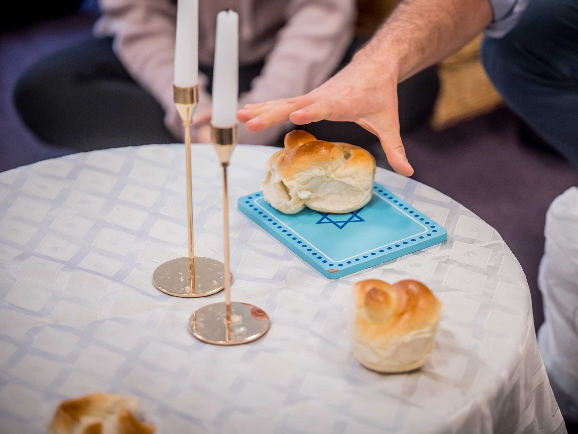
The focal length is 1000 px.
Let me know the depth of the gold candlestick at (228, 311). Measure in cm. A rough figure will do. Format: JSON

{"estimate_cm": 99}

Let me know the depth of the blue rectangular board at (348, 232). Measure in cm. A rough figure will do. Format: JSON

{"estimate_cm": 113}

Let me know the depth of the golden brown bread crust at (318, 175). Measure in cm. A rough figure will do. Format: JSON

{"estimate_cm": 114}

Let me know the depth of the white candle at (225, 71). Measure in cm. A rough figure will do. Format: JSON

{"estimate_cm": 87}

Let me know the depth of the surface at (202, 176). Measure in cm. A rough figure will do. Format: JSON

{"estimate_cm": 124}

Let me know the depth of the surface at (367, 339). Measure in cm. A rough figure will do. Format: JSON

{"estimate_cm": 93}

